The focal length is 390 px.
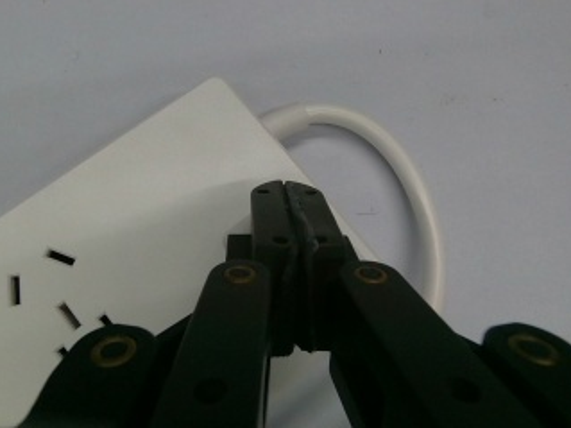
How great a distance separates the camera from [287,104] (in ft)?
0.463

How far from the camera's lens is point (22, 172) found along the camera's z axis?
0.416 feet

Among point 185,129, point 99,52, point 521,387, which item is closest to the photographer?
point 521,387

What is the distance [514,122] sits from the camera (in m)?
0.165

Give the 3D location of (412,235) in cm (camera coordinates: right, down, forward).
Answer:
(4.6, 0.8, 14.5)

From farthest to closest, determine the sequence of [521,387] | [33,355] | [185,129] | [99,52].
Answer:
[99,52] > [185,129] > [33,355] > [521,387]

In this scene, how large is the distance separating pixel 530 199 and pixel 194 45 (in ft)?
0.473

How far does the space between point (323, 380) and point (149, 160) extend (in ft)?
0.291

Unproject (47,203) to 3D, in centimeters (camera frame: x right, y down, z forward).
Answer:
(-6.6, -0.3, 10.3)

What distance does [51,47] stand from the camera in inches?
5.45

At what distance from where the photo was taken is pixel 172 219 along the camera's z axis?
108 millimetres

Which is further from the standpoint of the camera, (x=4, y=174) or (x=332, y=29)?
(x=332, y=29)

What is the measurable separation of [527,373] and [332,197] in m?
0.092

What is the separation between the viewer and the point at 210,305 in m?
0.065

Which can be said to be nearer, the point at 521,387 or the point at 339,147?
the point at 521,387

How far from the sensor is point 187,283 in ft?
0.342

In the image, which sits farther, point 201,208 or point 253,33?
point 253,33

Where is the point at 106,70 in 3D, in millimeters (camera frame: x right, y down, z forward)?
(-67, -54, 140)

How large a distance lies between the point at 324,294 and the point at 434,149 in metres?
0.099

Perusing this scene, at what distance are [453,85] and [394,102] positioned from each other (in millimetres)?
28

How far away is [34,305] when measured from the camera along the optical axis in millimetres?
97

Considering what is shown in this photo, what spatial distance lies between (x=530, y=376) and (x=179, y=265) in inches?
3.15

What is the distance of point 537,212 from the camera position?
15.7cm
